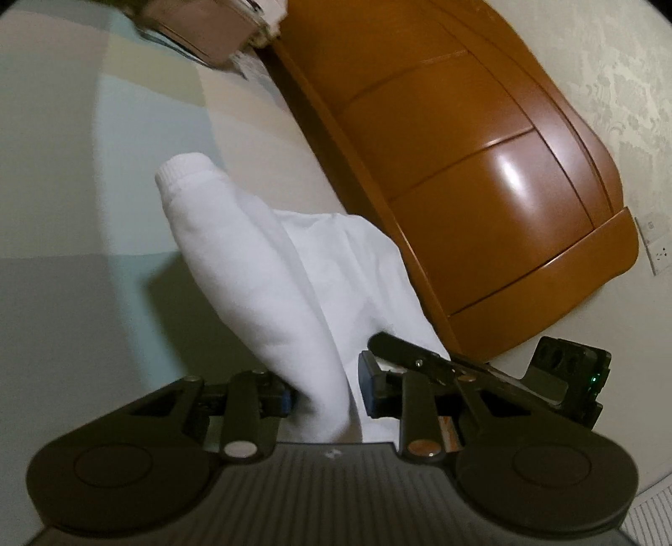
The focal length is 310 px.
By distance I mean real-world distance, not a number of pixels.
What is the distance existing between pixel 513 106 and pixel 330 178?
0.46 m

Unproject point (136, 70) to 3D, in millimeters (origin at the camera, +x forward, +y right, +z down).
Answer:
(269, -248, -267)

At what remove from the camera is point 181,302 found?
0.22m

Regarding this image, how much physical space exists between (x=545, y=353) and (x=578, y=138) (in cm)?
59.1

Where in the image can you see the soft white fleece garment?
[269, 269]

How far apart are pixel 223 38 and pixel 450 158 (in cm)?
49.9

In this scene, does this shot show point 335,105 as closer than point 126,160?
No

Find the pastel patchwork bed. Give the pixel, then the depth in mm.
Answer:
(84, 168), 179 mm

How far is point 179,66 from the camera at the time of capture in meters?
0.36

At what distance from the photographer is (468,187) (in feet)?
1.84

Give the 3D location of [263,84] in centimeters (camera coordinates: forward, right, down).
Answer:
(61.1, -15.9, -45.8)

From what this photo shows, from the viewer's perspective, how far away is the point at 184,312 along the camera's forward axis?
21.7 cm

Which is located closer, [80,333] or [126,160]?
[80,333]

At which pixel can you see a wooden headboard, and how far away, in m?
(483, 168), 0.552 m

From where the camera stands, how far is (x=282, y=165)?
1.589 ft

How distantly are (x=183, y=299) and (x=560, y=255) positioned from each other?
64.3cm

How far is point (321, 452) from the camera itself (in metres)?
0.06

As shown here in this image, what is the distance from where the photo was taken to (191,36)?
1.231ft

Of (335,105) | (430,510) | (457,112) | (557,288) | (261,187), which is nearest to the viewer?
(430,510)

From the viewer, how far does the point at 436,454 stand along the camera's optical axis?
58mm
